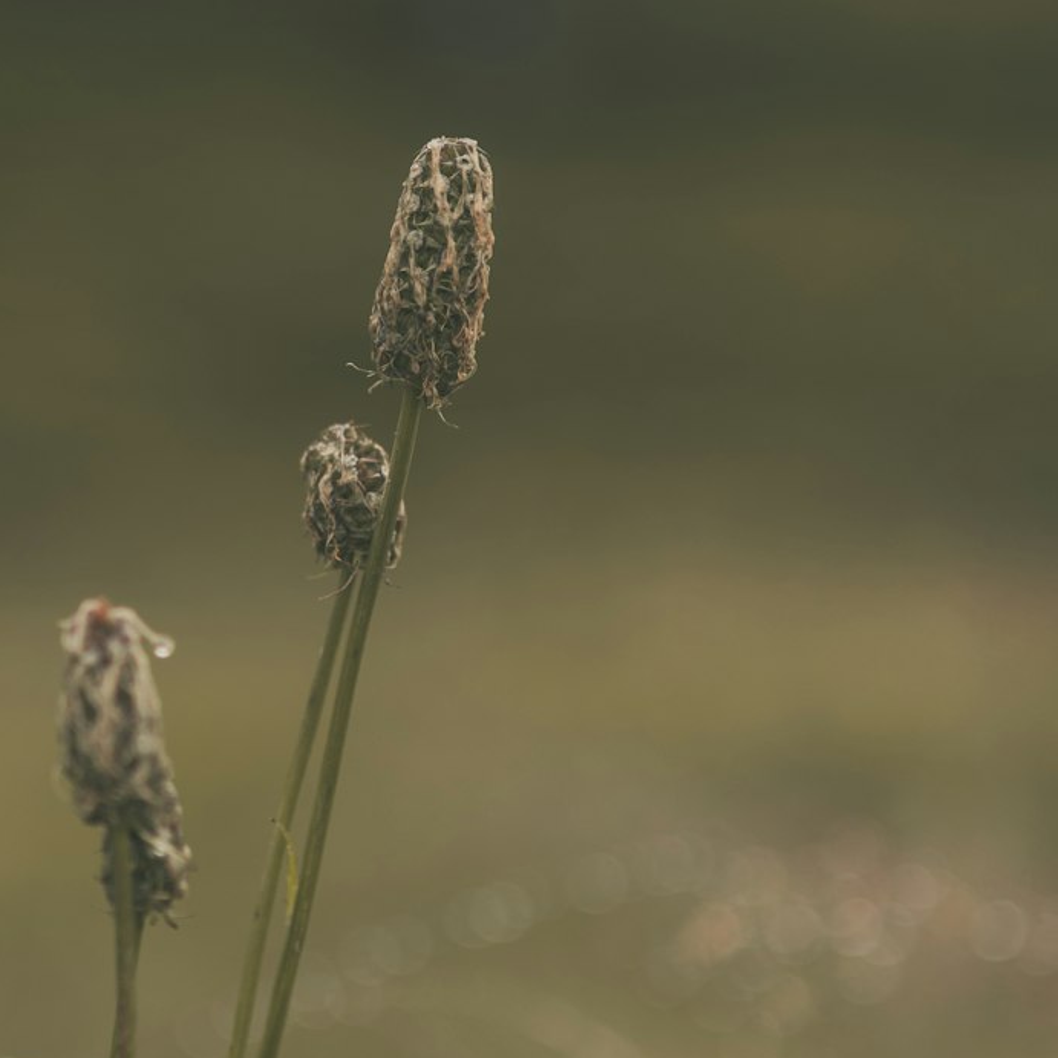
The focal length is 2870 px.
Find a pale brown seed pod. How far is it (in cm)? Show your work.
Location: (121, 747)
Edge pixels: (92, 602), (153, 911)
Span in the image = √((153 - 92)² + (911 - 602)²) = 315 px
Physical span ≈ 2.0 cm
Depth = focal length × physical span / span in the image = 2870 × 2.0 / 315 = 18.2 cm
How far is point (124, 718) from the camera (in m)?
0.184
